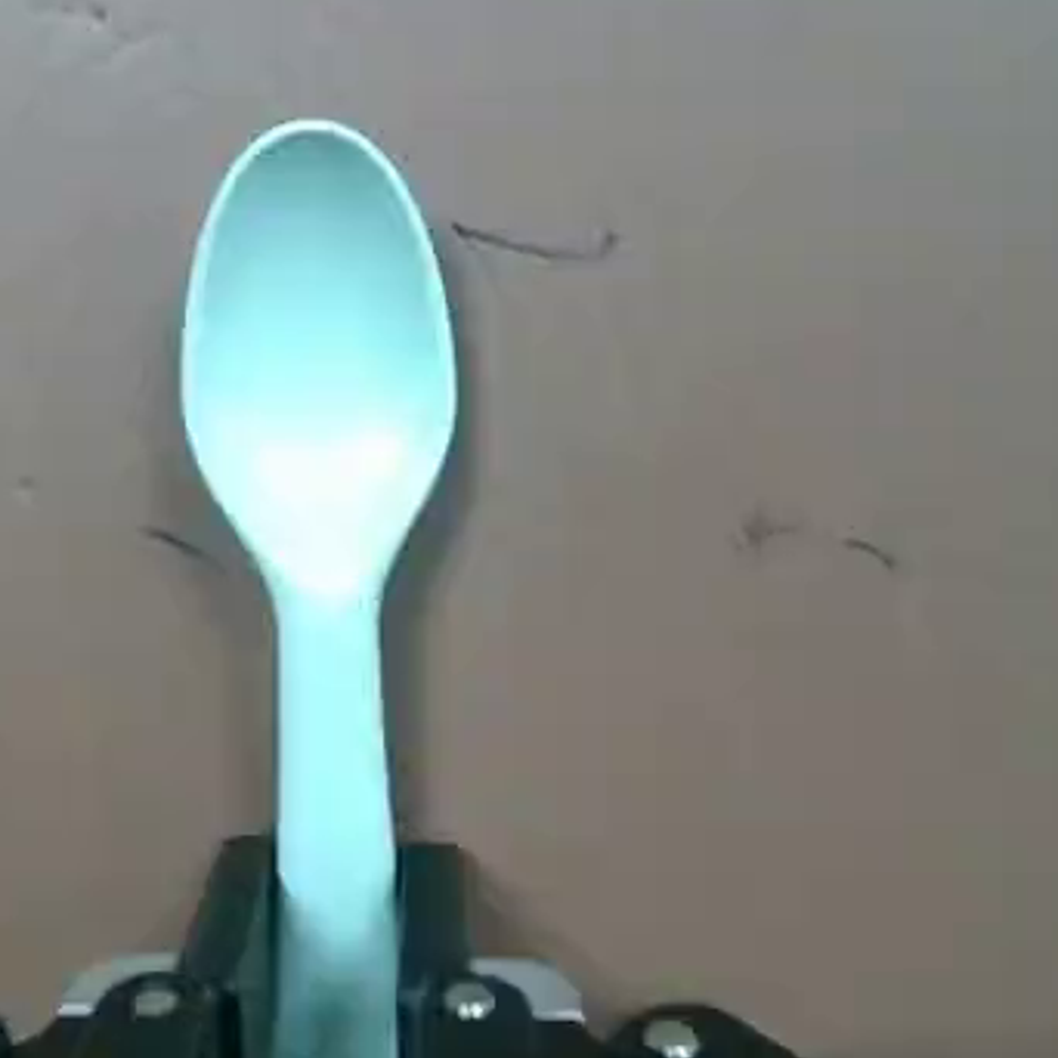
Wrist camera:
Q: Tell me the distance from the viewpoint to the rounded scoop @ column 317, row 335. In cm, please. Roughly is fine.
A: Approximately 15 cm.
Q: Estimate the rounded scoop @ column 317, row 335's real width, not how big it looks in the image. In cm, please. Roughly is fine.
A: Roughly 3 cm.
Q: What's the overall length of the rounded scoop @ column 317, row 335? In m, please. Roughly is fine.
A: around 0.06 m
